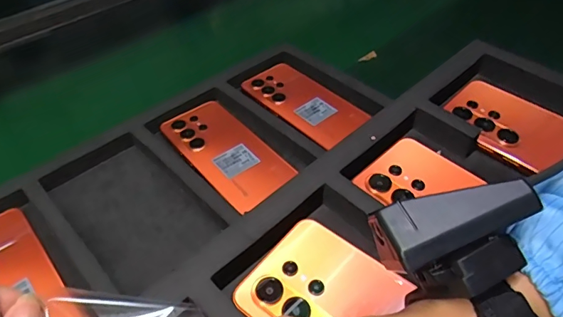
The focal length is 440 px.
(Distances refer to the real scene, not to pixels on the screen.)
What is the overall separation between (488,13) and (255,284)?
967 millimetres

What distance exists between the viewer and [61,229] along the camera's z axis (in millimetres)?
388

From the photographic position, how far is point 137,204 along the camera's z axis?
438mm

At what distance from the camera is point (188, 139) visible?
19.04 inches

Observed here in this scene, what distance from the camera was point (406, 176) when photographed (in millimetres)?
328

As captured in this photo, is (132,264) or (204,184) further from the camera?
(204,184)

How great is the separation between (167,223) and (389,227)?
275mm

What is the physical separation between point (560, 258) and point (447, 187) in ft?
0.423

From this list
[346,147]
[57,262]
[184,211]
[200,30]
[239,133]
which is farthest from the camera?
[200,30]

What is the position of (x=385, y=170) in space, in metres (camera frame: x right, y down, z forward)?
(0.078, 0.009, 0.331)

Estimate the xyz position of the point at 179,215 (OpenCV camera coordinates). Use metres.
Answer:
(-0.098, 0.054, 0.425)

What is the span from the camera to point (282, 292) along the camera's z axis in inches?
10.38

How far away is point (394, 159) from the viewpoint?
1.108ft

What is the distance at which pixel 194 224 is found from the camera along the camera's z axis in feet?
1.366

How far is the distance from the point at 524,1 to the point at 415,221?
2.808ft

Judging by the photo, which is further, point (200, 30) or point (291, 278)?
point (200, 30)

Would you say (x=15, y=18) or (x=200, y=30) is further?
(x=200, y=30)

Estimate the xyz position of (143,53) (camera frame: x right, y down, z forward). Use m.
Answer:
(-0.632, -0.480, 2.004)

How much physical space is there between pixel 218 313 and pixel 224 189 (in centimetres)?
20.0

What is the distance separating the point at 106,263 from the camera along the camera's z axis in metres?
0.384

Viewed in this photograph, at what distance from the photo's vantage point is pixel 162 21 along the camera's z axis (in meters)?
1.921

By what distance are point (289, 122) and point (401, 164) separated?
0.627 feet

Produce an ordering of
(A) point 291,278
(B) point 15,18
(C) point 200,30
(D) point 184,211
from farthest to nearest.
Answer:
(C) point 200,30 → (B) point 15,18 → (D) point 184,211 → (A) point 291,278
